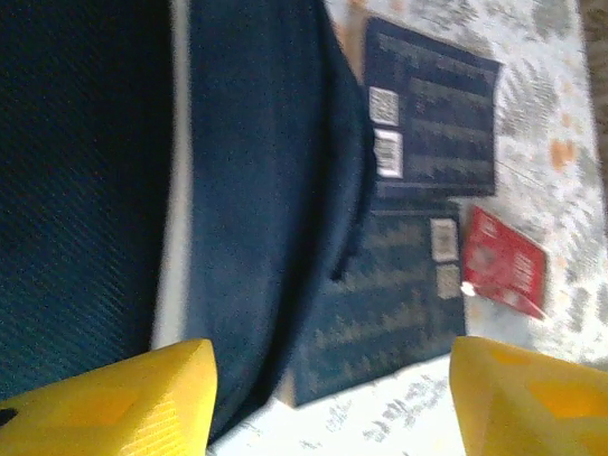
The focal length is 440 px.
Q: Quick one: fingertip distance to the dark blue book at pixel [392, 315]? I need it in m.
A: 0.237 m
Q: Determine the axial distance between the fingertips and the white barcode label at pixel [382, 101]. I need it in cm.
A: 25.2 cm
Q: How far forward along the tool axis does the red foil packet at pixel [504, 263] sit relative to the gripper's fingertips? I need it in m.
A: 0.289 m
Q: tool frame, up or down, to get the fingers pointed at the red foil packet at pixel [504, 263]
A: Down
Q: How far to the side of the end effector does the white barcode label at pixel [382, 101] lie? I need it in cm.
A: Right 3.9 cm
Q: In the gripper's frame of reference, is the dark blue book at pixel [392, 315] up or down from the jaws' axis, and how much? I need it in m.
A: Down 0.145 m
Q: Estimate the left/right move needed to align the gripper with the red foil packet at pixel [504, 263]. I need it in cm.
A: Right 17.4 cm
